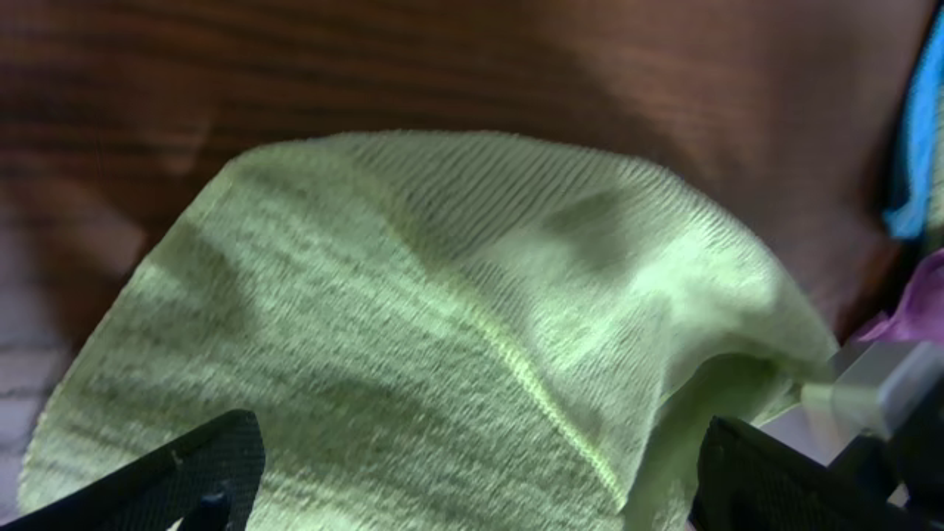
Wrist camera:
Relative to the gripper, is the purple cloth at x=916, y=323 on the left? no
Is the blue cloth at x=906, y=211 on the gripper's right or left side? right
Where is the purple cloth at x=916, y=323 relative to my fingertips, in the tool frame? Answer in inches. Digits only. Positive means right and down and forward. (12.5, 4.5, 8.6)
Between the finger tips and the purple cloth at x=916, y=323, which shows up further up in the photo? the purple cloth at x=916, y=323
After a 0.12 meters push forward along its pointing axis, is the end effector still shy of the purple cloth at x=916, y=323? yes
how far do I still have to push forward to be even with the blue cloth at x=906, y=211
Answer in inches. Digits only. 8.8
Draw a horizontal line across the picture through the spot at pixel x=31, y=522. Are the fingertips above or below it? above
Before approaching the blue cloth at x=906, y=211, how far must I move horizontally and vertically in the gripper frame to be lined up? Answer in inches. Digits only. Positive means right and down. (11.1, 1.3)
